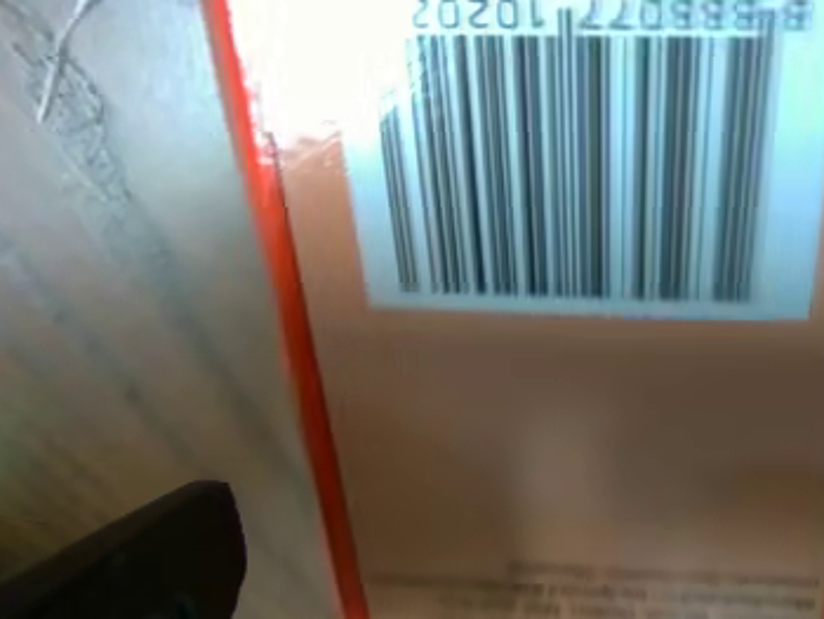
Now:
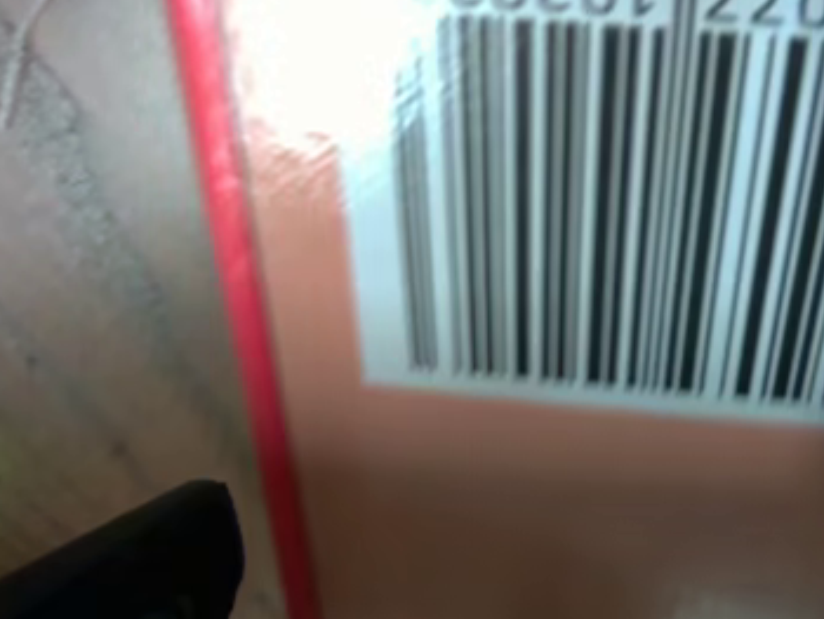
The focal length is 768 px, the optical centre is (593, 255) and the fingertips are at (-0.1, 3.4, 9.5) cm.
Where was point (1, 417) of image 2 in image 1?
[30, 368]
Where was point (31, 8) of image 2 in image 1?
[68, 20]
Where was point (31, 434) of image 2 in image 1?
[56, 382]
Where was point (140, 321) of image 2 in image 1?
[152, 281]
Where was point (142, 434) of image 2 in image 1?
[152, 379]
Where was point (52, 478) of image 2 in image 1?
[74, 422]
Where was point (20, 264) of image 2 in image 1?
[52, 233]
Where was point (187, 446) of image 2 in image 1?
[190, 388]
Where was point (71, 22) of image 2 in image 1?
[100, 32]
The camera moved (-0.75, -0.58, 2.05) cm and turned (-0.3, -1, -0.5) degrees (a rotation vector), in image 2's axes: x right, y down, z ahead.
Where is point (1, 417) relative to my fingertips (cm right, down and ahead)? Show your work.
In image 1: (30, 368)
Lens distortion: small
With the camera's turn undone = (30, 368) rotated by (0.3, 1, 0.5) degrees = (50, 358)
Shift in y = 358 − 417 = -59 px
Pixels from centre = 358 − 255 = 103 px
Depth = (focal length × move down − pixels from centre × move ahead) ÷ shift = (768 × (-0.58) − 103 × 2.05) ÷ (-59) = (-445.44 − 211.15) ÷ (-59) = -656.59 ÷ (-59) = 11.1 cm
Right of the camera ≈ -8.7 cm
Down from the camera ≈ 2.4 cm
Offset = (right, down, depth) − fingertips = (-8.7, 2.4, 11.1) − (-0.1, 3.4, 9.5) = (-8.6, -1.0, 1.6) cm
Between the fingers? no
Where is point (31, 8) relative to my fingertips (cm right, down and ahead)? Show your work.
In image 1: (68, 20)
Lens distortion: small
With the camera's turn undone = (68, 20) rotated by (0.3, 1, 0.5) degrees = (89, 14)
Shift in x = 89 − 31 = 58 px
Pixels from centre = 89 − 593 = -504 px
Depth = (focal length × move right − pixels from centre × move ahead) ÷ shift = (768 × (-0.75) − (-504) × 2.05) ÷ 58 = (-576 − (-1033.2)) ÷ 58 = 457.2 ÷ 58 = 7.9 cm
Right of the camera = (x − centre x) × depth ÷ focal length = (31 − 593) × 7.9 ÷ 768 = -5.8 cm
Down from the camera = (y − centre y) × depth ÷ focal length = (8 − 255) × 7.9 ÷ 768 = -2.5 cm
Offset = (right, down, depth) − fingertips = (-5.8, -2.5, 7.9) − (-0.1, 3.4, 9.5) = (-5.7, -5.9, -1.6) cm
Between the fingers? no
